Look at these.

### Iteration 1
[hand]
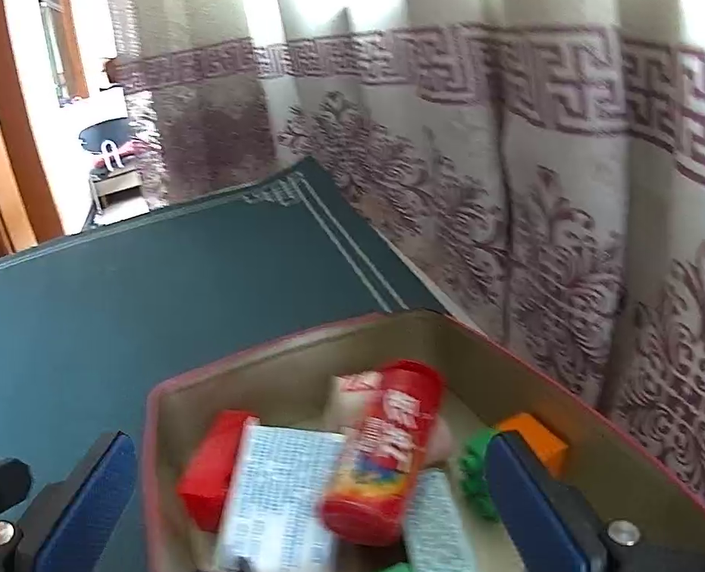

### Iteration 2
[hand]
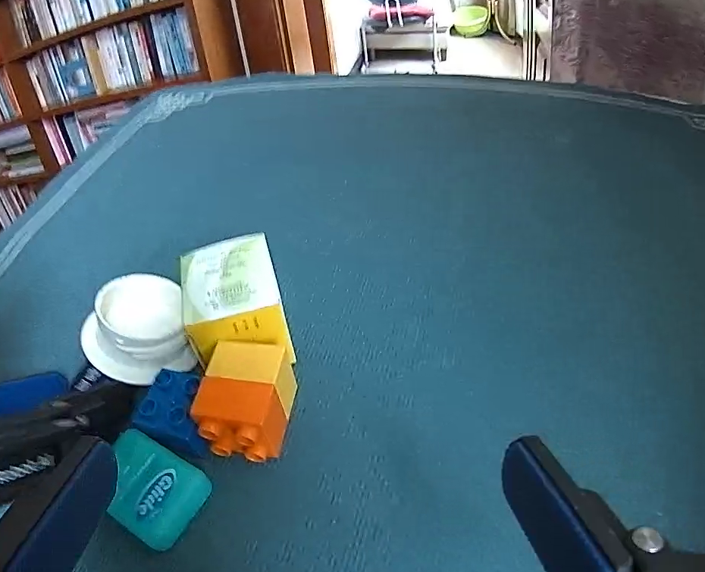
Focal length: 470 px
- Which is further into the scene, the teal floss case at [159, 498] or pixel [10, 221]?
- Pixel [10, 221].
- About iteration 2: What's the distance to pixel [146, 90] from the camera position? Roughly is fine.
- 1237 mm.
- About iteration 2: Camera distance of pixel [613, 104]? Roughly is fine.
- 418 mm.
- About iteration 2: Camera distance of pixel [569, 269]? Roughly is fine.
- 251 mm.
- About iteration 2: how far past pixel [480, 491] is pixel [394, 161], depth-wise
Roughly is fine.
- 183 mm.
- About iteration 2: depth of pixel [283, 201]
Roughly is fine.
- 323 mm.
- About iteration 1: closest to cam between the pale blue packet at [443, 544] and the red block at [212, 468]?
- The pale blue packet.
